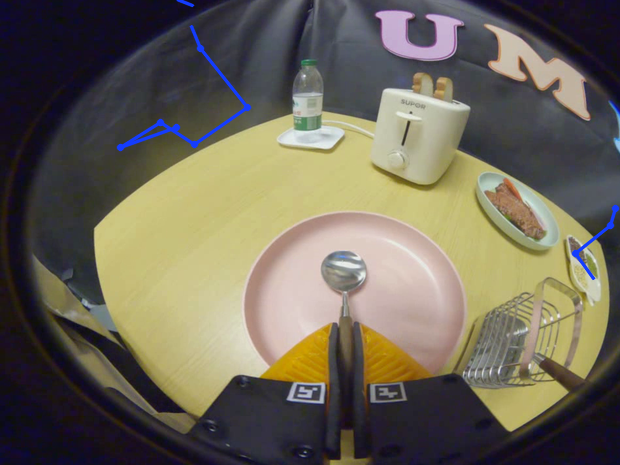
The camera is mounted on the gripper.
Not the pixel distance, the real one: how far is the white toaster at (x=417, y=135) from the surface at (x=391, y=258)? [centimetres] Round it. 21 centimeters
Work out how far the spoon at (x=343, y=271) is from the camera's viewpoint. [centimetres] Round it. 20 centimeters
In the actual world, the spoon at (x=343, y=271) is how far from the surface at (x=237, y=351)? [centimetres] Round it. 14 centimeters
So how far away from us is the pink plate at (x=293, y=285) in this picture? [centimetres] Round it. 21 centimeters
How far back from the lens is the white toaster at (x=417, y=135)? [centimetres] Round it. 25 centimeters
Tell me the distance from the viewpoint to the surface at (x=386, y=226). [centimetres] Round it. 23 centimeters
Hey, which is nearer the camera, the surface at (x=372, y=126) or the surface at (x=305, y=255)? the surface at (x=305, y=255)
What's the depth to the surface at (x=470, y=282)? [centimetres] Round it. 19 centimeters
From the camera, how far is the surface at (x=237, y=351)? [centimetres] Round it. 17 centimeters
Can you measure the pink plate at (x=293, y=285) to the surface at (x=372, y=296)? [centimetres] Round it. 8 centimeters
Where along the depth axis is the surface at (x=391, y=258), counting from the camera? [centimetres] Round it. 22 centimeters
